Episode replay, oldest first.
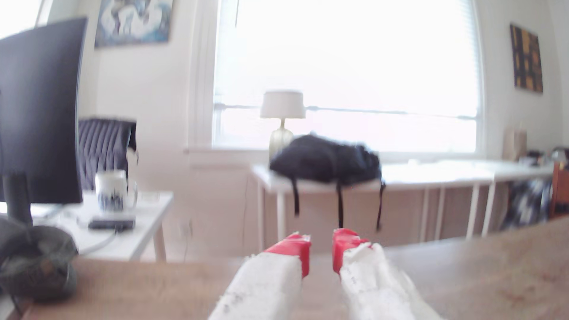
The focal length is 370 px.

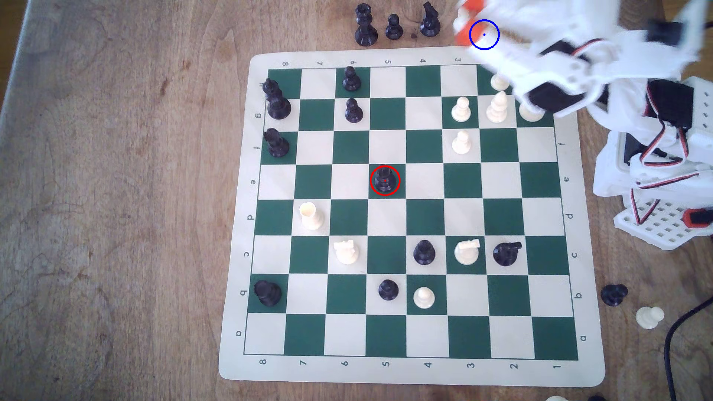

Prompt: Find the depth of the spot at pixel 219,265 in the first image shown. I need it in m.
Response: Somewhere near 0.55 metres.

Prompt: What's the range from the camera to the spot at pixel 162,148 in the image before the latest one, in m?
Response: I'd estimate 1.84 metres.

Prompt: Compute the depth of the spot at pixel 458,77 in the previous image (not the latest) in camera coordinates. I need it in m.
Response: I'd estimate 2.17 metres.

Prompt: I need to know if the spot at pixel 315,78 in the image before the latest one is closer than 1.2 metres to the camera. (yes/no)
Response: no

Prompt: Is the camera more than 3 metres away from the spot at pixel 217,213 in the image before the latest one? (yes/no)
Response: no

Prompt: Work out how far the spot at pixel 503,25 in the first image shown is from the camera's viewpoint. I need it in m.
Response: The camera is 2.17 metres from the spot at pixel 503,25 in the first image shown.

